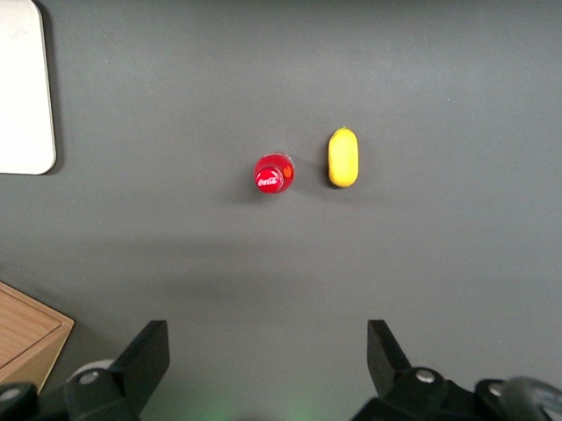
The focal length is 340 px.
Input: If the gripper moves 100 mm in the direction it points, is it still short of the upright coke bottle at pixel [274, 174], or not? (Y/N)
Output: Y.
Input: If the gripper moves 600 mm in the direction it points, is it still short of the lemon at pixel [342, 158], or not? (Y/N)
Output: N.
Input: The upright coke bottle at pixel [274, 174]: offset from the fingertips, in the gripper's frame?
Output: Go 3 mm to the left, 65 mm up and 217 mm forward.
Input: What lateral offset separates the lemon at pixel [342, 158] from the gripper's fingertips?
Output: Roughly 91 mm to the right.
